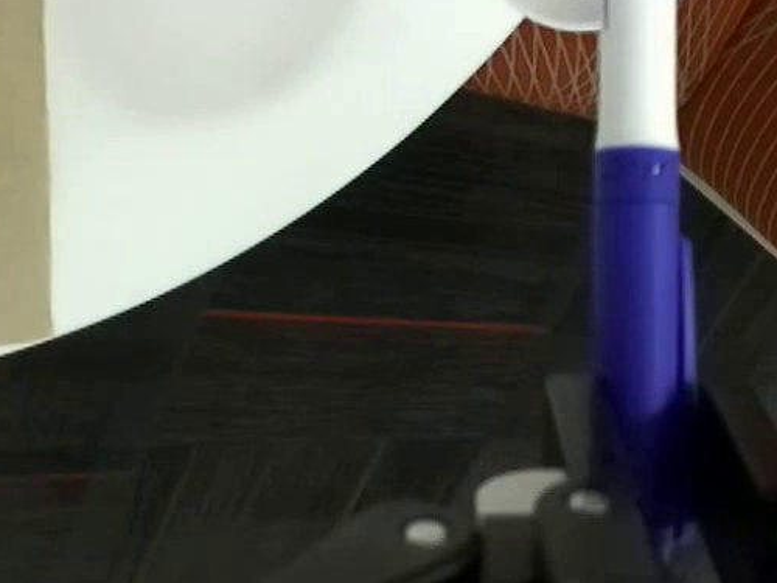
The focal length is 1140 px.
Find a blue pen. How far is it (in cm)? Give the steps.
Pixel: (641, 308)
Edge pixels: (595, 158), (679, 158)
Size in pixels = 679 - 595 = 84 px
Real size ≈ 1.2 cm
Depth = focal length · real size / size in pixels = 1140 · 1.2 / 84 = 16.3 cm
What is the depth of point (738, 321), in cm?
195.5
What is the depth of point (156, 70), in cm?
36.6
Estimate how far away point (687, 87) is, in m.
0.911
